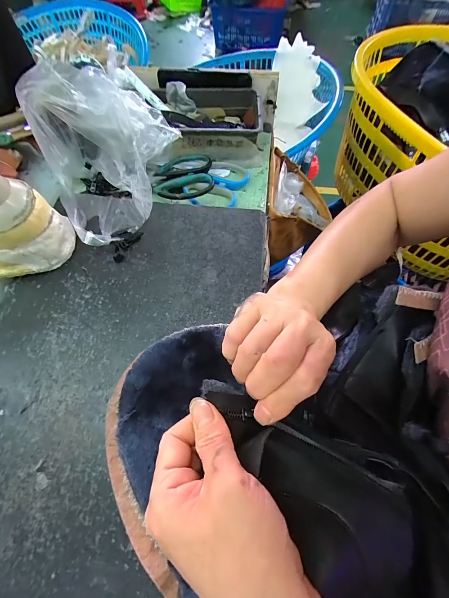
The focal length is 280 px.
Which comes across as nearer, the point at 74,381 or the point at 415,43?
the point at 74,381

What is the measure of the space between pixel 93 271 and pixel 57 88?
0.21m

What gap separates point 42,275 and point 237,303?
0.25m

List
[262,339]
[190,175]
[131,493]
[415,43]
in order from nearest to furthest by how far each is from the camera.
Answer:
1. [262,339]
2. [131,493]
3. [190,175]
4. [415,43]

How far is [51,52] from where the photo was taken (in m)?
0.85

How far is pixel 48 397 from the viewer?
0.28 metres

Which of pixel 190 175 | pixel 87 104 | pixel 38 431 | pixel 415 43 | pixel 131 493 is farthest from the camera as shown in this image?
pixel 415 43

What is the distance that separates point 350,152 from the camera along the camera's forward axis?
675mm

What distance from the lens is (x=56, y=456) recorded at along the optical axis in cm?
25.4

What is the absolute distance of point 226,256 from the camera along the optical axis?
14.03 inches

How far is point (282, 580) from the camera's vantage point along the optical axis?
11.5cm

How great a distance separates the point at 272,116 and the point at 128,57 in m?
0.70

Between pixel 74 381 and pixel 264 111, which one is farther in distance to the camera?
pixel 264 111

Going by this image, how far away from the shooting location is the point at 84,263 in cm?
35.6

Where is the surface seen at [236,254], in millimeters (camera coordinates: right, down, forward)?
(15, -58, 358)

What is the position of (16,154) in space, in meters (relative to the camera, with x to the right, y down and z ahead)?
(-0.315, -0.219, 0.422)

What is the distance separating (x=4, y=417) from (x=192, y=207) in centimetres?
32.1

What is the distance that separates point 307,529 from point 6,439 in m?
0.27

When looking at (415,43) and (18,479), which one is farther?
(415,43)

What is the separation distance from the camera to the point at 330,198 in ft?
4.82

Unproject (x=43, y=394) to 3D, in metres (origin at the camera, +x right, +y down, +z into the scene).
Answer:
(-0.182, 0.096, 0.280)

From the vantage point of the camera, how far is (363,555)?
17.6cm

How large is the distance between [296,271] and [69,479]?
0.28 metres
